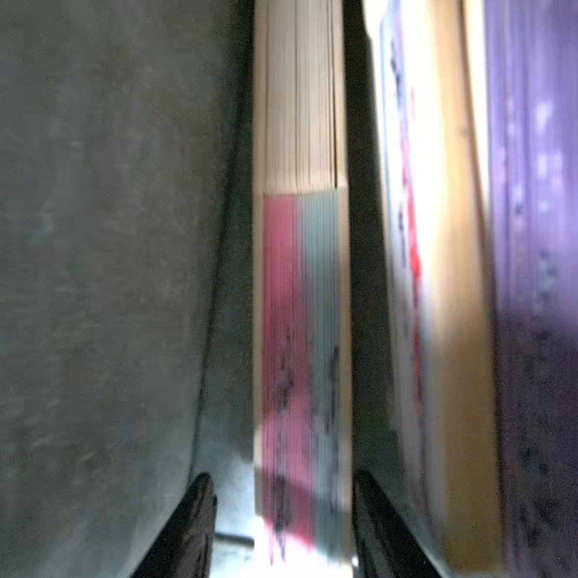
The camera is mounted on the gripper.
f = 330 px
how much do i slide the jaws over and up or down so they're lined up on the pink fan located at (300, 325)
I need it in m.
Right: 0.007 m / up: 0.040 m.
